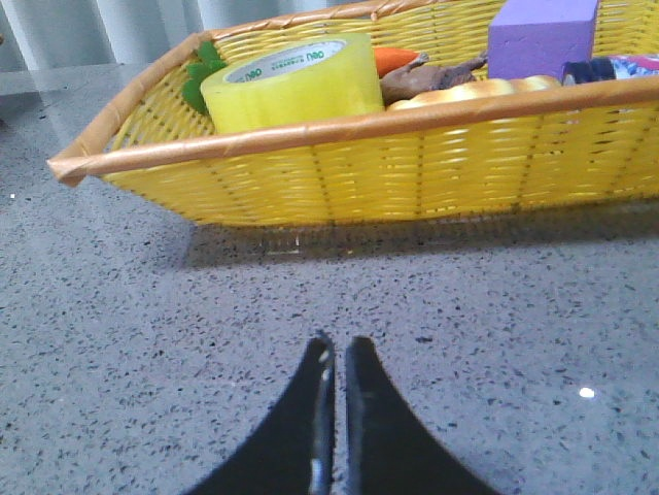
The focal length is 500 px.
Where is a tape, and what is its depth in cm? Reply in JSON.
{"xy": [321, 77], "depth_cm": 28.6}
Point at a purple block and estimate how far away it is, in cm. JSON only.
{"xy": [536, 35], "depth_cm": 32.3}
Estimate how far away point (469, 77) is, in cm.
34.8
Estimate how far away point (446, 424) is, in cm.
16.1
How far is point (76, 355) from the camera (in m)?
0.21
